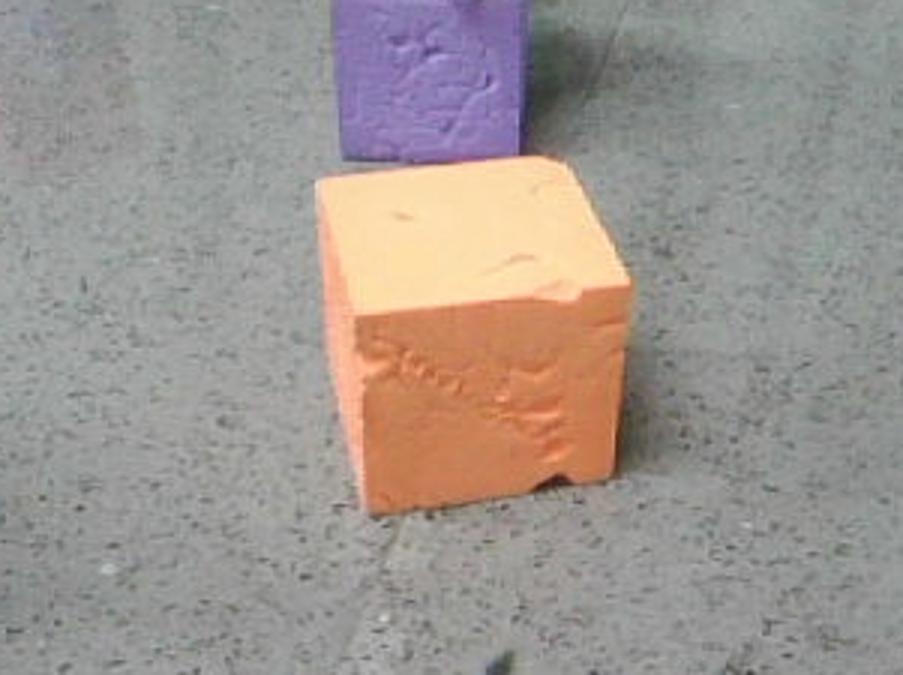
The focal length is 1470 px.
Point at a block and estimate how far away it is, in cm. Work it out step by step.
Location: (475, 277)
Edges: (462, 167), (500, 495)
Apparent span = sqrt((500 - 462)**2 + (495 - 167)**2) = 330 px
True span ~ 8.0 cm
Distance from the camera = focal length * true span / apparent span = 1470 * 8.0 / 330 = 35.6 cm
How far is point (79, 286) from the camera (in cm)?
43.3
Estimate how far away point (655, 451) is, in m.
0.373
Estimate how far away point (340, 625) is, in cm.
33.0
